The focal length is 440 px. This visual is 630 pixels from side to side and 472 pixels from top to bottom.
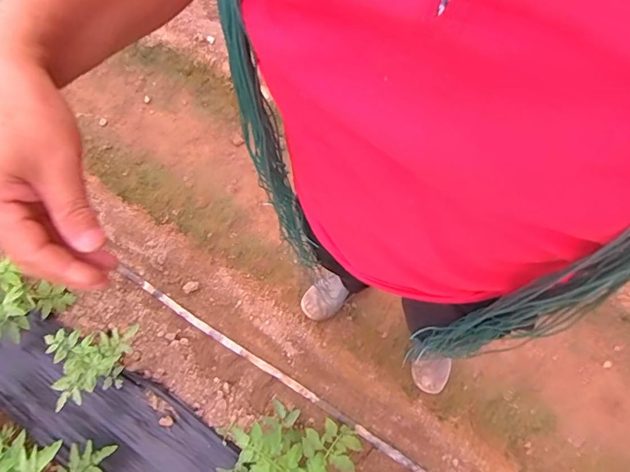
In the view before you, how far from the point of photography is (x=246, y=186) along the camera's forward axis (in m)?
1.413

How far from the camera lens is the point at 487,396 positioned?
1224 mm

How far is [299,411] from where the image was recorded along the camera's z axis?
3.712ft

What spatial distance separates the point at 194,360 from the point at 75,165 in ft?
3.367

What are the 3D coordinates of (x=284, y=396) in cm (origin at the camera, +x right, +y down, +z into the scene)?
(-8.0, 41.5, 114.5)

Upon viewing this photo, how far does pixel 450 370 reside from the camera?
4.090ft

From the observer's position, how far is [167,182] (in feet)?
4.621

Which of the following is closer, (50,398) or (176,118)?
(50,398)

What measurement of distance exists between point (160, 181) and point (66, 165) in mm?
1198

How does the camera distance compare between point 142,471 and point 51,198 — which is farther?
point 142,471

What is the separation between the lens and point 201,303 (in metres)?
1.215

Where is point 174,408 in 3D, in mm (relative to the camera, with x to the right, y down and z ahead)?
(-379, 465, 1179)

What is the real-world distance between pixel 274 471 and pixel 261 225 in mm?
696

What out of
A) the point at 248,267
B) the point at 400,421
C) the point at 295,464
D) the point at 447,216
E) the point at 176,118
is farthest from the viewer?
the point at 176,118

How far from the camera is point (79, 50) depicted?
305 mm

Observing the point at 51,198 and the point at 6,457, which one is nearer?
the point at 51,198

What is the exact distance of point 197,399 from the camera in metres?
1.194

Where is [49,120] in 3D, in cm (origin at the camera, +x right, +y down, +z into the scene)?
(-16.2, -7.0, 26.3)

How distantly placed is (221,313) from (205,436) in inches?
12.63

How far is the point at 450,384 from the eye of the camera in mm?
1225

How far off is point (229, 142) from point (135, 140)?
0.325 meters

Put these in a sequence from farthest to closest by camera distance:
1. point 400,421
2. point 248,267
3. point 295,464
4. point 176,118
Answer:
point 176,118
point 248,267
point 400,421
point 295,464
